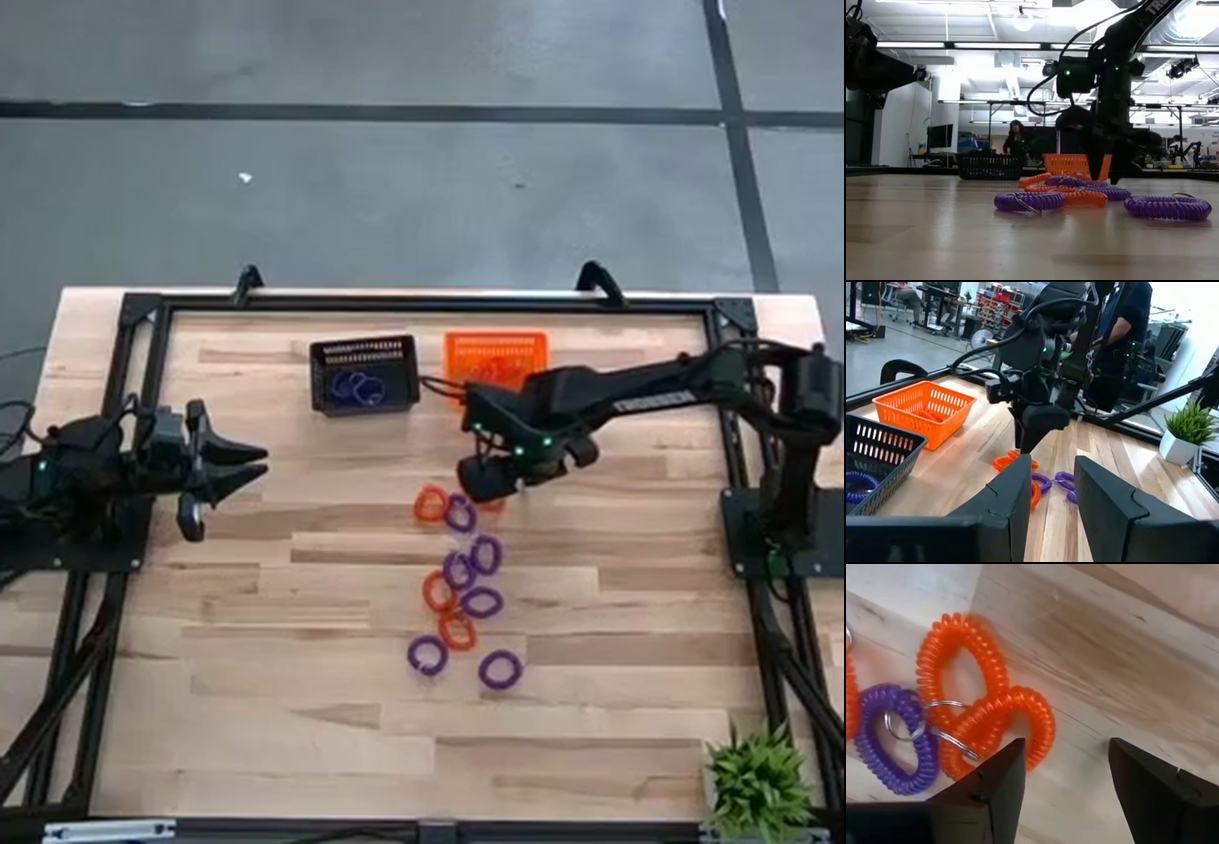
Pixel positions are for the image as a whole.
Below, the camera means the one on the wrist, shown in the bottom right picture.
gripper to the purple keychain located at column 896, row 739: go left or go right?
left
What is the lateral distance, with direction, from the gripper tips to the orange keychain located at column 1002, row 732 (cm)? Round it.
left: 3cm
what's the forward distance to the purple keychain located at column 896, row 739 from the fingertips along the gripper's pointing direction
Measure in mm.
21mm
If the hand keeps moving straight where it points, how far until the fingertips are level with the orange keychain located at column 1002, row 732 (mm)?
5mm
